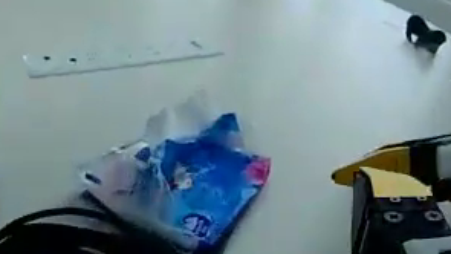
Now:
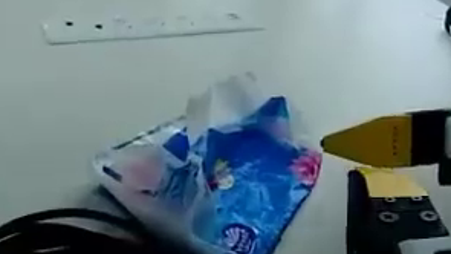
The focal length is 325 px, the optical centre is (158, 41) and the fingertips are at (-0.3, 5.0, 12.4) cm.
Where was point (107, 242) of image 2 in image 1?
[93, 235]
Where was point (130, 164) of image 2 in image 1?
[107, 170]
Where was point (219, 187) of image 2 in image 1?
[179, 187]
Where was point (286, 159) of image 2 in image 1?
[240, 165]
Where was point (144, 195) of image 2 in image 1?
[119, 194]
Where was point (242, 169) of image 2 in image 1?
[199, 173]
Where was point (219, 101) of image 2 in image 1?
[177, 119]
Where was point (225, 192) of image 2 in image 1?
[184, 191]
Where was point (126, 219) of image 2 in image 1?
[105, 214]
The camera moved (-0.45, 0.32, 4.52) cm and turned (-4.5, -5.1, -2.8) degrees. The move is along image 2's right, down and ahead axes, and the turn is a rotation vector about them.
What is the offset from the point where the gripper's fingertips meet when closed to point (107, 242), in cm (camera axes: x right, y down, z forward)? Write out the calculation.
In image 1: (93, 235)
Lens distortion: large, but it mostly cancels out here
Corrected for the turn = (93, 235) rotated by (4.5, 5.1, 2.8) degrees = (116, 197)
Parallax in y = 197 - 242 = -45 px
Pixels from centre = 197 - 41 = 156 px
Depth = (focal length * move down - pixels from centre * move ahead) / parallax = (325 * 0.32 - 156 * 4.52) / (-45) = (104 - 705.12) / (-45) = -601.12 / (-45) = 13.4 cm
Right of the camera ≈ -2.4 cm
Down from the camera ≈ 9.7 cm
Offset = (right, down, depth) - fingertips = (-2.4, 9.7, 13.4) - (-0.3, 5.0, 12.4) = (-2.1, 4.7, 1.0) cm
Between the fingers? no
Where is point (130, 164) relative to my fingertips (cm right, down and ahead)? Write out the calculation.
In image 1: (107, 170)
Lens distortion: too large to triangulate
Depth by eye ≈ 15.2 cm
Right of the camera ≈ -1.4 cm
Down from the camera ≈ 6.1 cm
Offset = (right, down, depth) - fingertips = (-1.4, 6.1, 15.2) - (-0.3, 5.0, 12.4) = (-1.1, 1.1, 2.8) cm
Between the fingers? no
